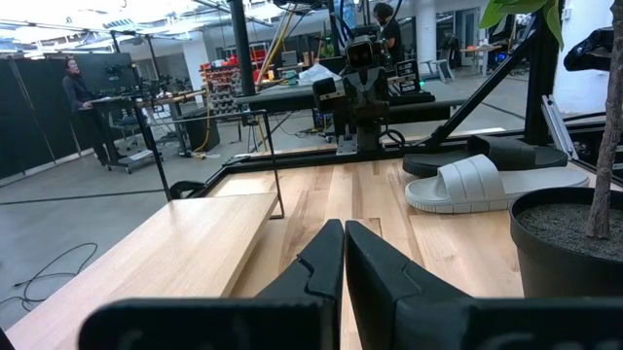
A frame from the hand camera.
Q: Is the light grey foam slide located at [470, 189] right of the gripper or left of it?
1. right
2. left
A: 1. right
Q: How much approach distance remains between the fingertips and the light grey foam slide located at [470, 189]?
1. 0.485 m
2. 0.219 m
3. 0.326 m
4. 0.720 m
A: 3. 0.326 m
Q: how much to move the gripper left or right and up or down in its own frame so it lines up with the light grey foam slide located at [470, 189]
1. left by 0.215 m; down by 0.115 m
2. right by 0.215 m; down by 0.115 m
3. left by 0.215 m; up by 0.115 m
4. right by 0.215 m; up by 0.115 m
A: 2. right by 0.215 m; down by 0.115 m
